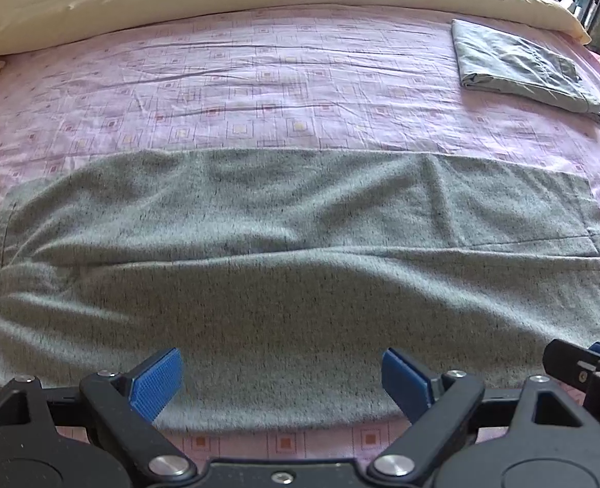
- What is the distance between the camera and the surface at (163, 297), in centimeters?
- ~36.9 centimeters
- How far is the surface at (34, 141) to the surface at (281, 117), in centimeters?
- ~42.4 centimeters
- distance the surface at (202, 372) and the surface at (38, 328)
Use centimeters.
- ~19.9 centimeters
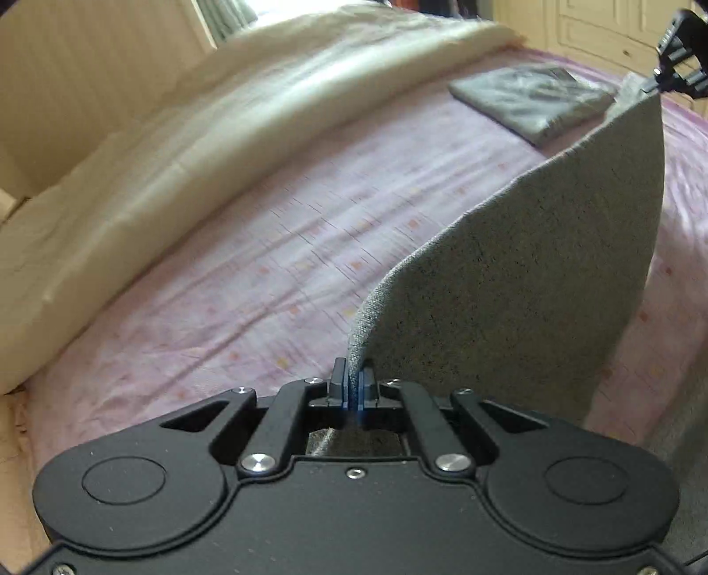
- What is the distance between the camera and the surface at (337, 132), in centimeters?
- ~55.2 centimeters
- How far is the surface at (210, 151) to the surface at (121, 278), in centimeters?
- ~27.1 centimeters
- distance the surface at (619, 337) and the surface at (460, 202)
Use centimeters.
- ~24.3 centimeters
